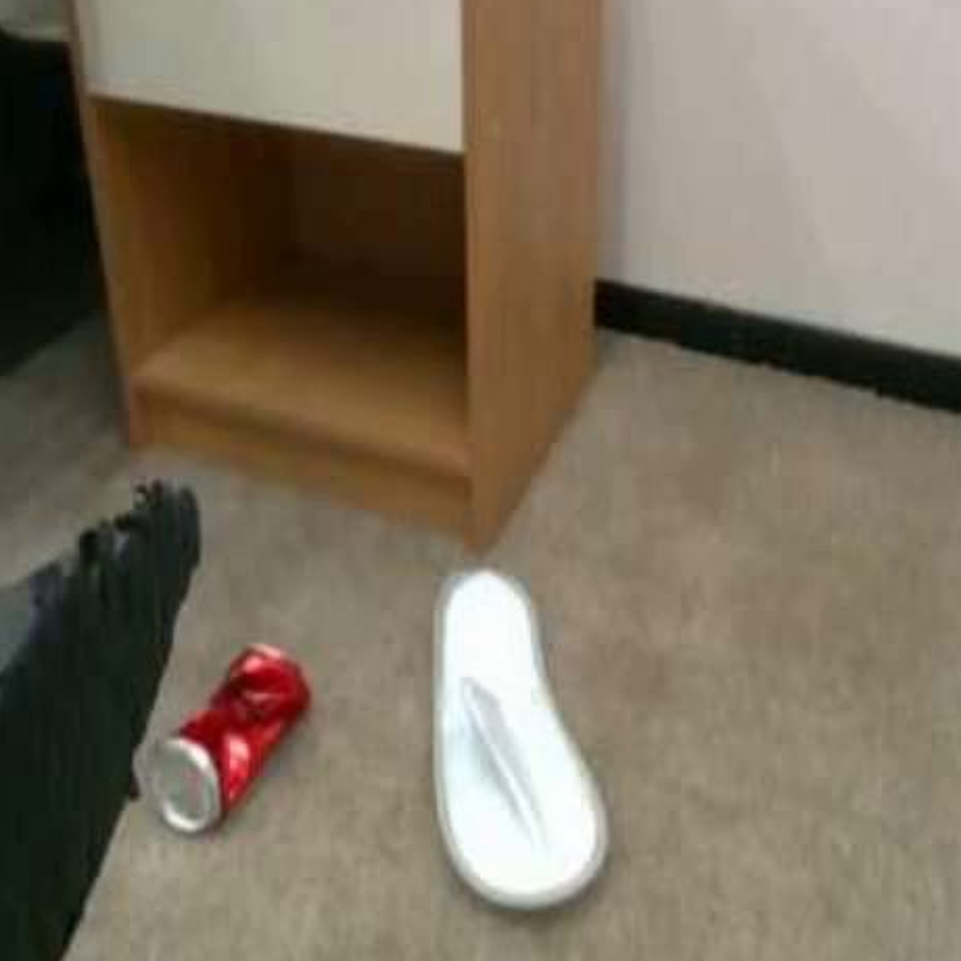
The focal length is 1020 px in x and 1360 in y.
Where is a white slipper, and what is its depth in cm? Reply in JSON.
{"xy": [512, 784], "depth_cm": 67.8}
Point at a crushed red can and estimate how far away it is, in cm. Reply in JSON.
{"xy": [199, 769], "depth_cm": 67.5}
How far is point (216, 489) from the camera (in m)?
0.98
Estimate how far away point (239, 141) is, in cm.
109.0
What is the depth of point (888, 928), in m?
0.64
